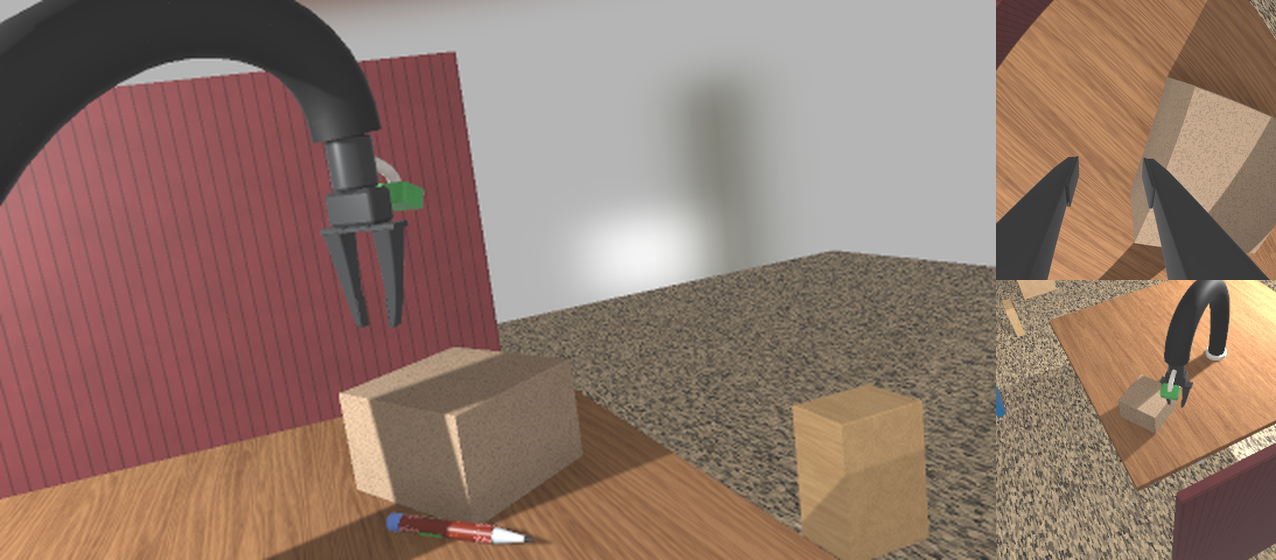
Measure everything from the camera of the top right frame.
Relative to my fingers, the box is on my right.
